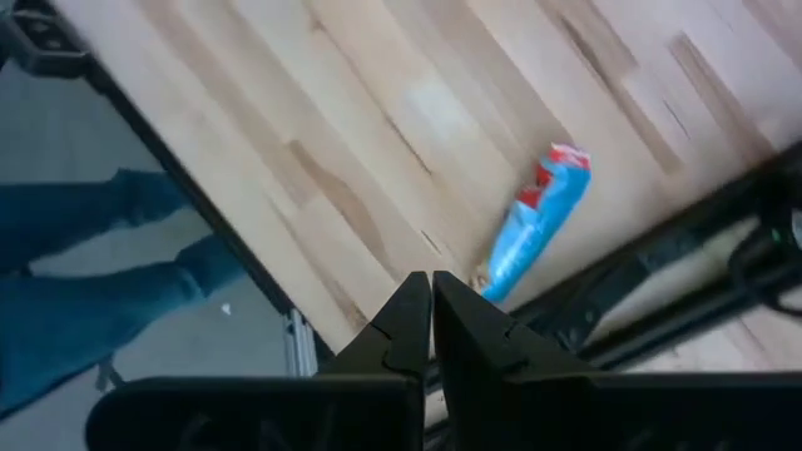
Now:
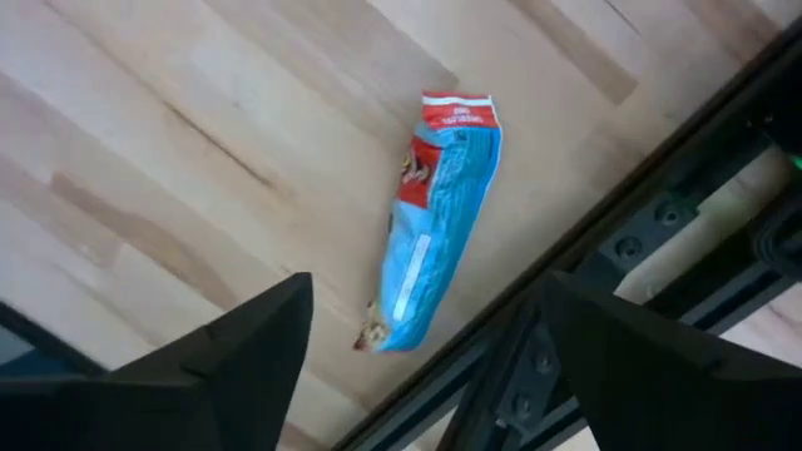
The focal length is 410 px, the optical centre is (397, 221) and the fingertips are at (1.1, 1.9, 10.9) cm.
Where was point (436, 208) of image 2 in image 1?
[541, 210]
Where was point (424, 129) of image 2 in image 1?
[546, 162]
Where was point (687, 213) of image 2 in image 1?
[696, 245]
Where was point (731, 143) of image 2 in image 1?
[730, 209]
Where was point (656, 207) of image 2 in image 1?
[677, 238]
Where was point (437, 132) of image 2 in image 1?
[554, 166]
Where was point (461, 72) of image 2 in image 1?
[574, 133]
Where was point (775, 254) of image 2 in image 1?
[746, 282]
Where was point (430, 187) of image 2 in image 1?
[541, 197]
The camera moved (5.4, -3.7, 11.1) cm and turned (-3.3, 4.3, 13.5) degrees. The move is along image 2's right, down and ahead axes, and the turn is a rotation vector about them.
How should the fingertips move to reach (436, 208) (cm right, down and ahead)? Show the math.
Match in image 1: (541, 210)
Lens distortion: small
With the camera's turn undone = (541, 210) rotated by (3.3, -4.3, -13.5) degrees = (499, 158)
Shift in x = 499 - 436 = 63 px
Pixels from centre = 499 - 397 = 102 px
Depth = (focal length * move right - pixels from centre * move ahead) / shift = (410 * 5.4 - 102 * 11.1) / 63 = (2214 - 1132.2) / 63 = 1081.8 / 63 = 17.2 cm
Right of the camera = (x - centre x) * depth / focal length = (436 - 397) * 17.2 / 410 = 1.6 cm
Down from the camera = (y - centre y) * depth / focal length = (208 - 221) * 17.2 / 410 = -0.5 cm
Offset = (right, down, depth) - fingertips = (1.6, -0.5, 17.2) - (1.1, 1.9, 10.9) = (0.5, -2.4, 6.3) cm
Between the fingers? no
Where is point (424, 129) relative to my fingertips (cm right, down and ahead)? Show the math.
Match in image 1: (546, 162)
Lens distortion: small
With the camera's turn undone = (546, 162) rotated by (3.3, -4.3, -13.5) degrees = (494, 110)
Shift in x = 494 - 424 = 70 px
Pixels from centre = 494 - 397 = 97 px
Depth = (focal length * move right - pixels from centre * move ahead) / shift = (410 * 5.4 - 97 * 11.1) / 70 = (2214 - 1076.7) / 70 = 1137.3 / 70 = 16.2 cm
Right of the camera = (x - centre x) * depth / focal length = (424 - 397) * 16.2 / 410 = 1.1 cm
Down from the camera = (y - centre y) * depth / focal length = (129 - 221) * 16.2 / 410 = -3.6 cm
Offset = (right, down, depth) - fingertips = (1.1, -3.6, 16.2) - (1.1, 1.9, 10.9) = (0.0, -5.5, 5.3) cm
Between the fingers? no
